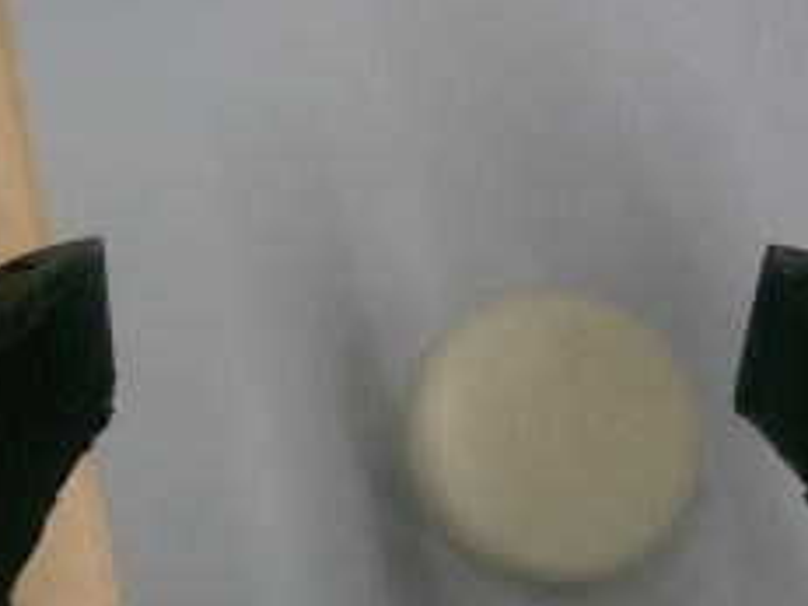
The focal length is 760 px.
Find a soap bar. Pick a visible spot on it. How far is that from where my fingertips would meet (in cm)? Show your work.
Where the fingertips would meet: pixel (408, 289), depth ≈ 11.2 cm
Soap bar: pixel (554, 436), depth ≈ 16.3 cm
Ahead = object depth - fingertip depth = 16.3 - 11.2 = 5.1 cm
Right of the fingertips ≈ 3.5 cm
Down from the fingertips ≈ 3.5 cm
Straight-line distance = √(ahead² + right² + down²) = √(5.1² + 3.5² + 3.5²) = 7.1 cm
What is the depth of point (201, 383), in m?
0.202
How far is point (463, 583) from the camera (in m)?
0.192
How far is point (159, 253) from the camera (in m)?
0.210
